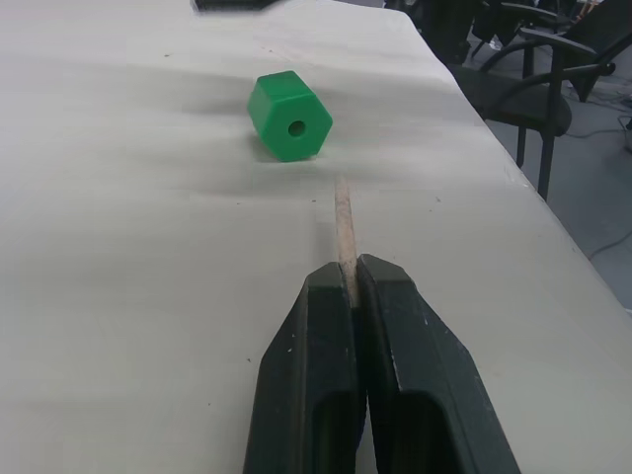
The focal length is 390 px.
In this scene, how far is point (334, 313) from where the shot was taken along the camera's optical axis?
7.0 cm

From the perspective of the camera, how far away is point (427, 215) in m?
0.151

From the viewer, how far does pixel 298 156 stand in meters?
0.164

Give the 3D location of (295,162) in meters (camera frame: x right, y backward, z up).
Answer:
(-0.009, -0.168, 0.031)

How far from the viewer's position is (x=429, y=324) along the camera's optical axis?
68mm

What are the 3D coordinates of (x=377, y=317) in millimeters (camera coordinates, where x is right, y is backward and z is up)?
(11, -69, -14)

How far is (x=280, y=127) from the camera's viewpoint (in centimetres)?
15.1

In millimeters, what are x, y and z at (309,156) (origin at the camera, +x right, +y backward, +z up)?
(-3, -170, 34)

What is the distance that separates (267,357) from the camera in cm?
6.8

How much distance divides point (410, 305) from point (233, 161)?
11.4cm

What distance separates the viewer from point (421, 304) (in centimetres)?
7.2

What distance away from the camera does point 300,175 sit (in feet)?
0.532

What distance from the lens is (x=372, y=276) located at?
0.257ft
